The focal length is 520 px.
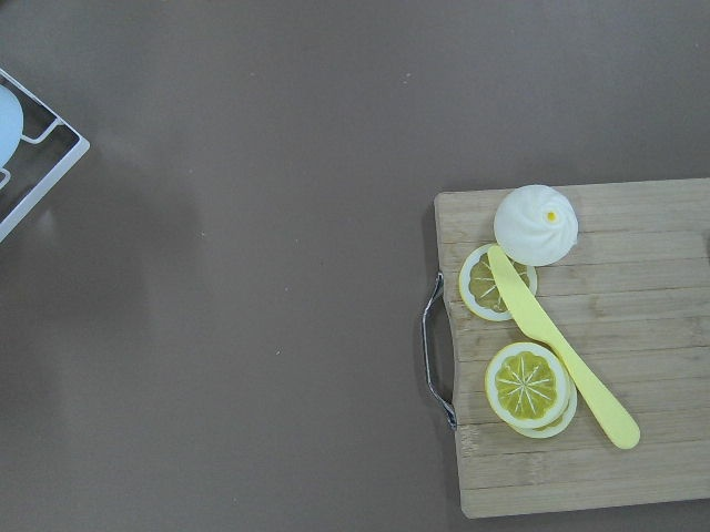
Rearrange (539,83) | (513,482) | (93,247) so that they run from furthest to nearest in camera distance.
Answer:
1. (539,83)
2. (93,247)
3. (513,482)

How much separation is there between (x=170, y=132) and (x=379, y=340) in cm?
23.7

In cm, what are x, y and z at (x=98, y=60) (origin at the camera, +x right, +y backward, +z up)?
(-21.3, -42.7, 17.3)

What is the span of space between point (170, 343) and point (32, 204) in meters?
0.16

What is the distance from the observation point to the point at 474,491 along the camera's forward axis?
0.36 m

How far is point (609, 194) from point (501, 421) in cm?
19.6

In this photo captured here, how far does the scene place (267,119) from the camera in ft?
1.38

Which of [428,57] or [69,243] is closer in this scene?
[69,243]

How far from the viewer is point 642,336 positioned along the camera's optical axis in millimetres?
388

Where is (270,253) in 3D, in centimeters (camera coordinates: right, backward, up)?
(-6.7, -40.3, 1.2)

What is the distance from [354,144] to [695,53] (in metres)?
0.30

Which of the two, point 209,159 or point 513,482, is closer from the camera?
point 513,482

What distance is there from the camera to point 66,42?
16.87 inches

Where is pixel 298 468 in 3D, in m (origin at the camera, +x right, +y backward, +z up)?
(-0.041, -0.377, -0.146)

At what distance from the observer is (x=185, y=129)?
418 millimetres

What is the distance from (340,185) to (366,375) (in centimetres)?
15.1

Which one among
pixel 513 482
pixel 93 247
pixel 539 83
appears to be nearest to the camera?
pixel 513 482

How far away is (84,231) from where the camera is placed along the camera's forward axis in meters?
0.40

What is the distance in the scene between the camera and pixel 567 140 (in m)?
0.42

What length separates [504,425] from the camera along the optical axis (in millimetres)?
371

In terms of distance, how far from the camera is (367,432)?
1.254ft

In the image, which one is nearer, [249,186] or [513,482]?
[513,482]

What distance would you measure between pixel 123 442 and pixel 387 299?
0.22 m
